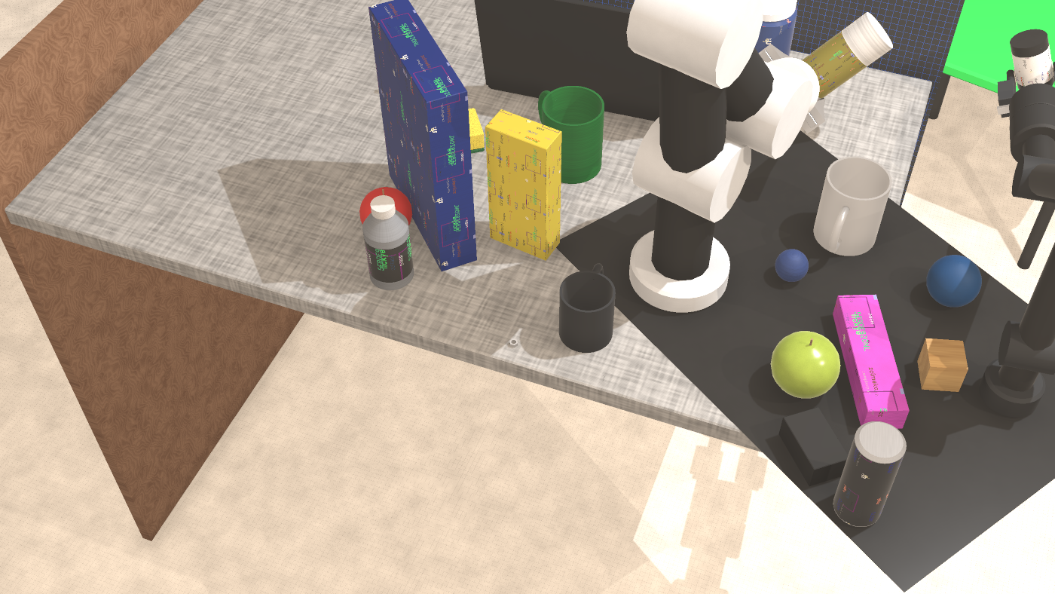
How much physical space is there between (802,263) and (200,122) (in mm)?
904

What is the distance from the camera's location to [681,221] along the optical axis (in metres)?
1.481

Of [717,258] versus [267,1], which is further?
[267,1]

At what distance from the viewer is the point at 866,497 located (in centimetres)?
131.0

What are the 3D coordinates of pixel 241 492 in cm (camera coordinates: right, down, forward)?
(-56.9, 38.9, 243.3)

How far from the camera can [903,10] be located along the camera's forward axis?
5.925 feet

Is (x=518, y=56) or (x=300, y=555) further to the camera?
(x=300, y=555)

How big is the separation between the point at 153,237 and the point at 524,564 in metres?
1.016

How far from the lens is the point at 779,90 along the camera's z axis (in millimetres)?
1385

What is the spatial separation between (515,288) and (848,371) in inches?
17.09

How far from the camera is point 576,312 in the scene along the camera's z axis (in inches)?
58.00

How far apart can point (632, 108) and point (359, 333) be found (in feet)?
3.606

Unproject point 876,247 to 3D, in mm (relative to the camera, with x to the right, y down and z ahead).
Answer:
(469, -66, 1642)

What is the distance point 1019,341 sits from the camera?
54.56 inches

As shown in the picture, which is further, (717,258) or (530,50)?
(530,50)

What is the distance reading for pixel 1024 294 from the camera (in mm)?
2764

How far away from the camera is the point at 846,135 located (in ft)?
5.883

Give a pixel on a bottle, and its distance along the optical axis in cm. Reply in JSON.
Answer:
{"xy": [387, 245], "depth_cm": 153.5}
